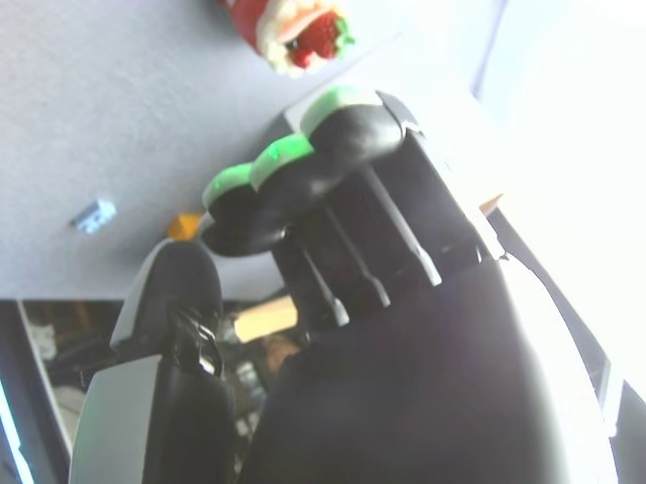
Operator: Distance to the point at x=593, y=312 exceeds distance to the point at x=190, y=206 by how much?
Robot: 6.8 in.
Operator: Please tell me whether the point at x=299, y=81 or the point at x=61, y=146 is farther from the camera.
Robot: The point at x=299, y=81.
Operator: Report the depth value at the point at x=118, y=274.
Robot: 15.3 in.
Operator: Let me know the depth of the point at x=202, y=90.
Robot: 9.3 in.
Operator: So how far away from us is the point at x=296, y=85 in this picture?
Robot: 10.9 in.
